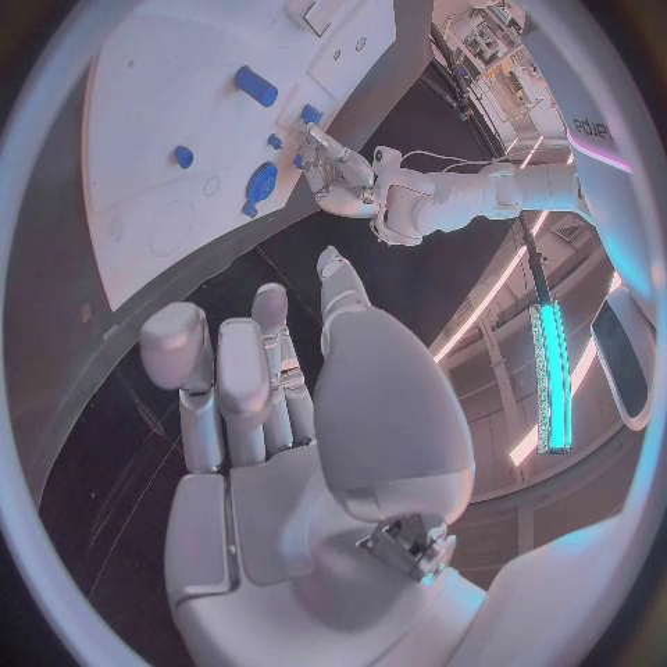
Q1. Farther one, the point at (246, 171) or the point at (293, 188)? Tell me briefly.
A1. The point at (293, 188) sits farther back.

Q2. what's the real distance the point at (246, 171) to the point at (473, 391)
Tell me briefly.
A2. Straight line: 289.5 cm.

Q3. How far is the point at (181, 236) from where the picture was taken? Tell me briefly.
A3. Estimated at 17.8 cm.

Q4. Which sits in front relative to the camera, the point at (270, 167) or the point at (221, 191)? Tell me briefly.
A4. That would be the point at (221, 191).

